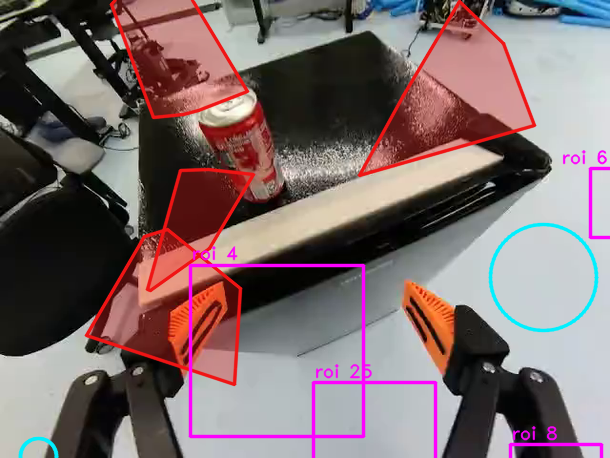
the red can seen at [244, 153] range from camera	208mm
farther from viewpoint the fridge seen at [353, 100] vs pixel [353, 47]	pixel [353, 47]
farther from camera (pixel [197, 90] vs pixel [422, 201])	pixel [197, 90]
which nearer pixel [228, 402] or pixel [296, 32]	pixel [228, 402]
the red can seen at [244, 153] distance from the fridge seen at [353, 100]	233mm
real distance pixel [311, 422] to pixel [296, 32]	3276mm
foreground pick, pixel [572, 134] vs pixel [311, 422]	pixel [311, 422]
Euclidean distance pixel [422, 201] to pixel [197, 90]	438mm
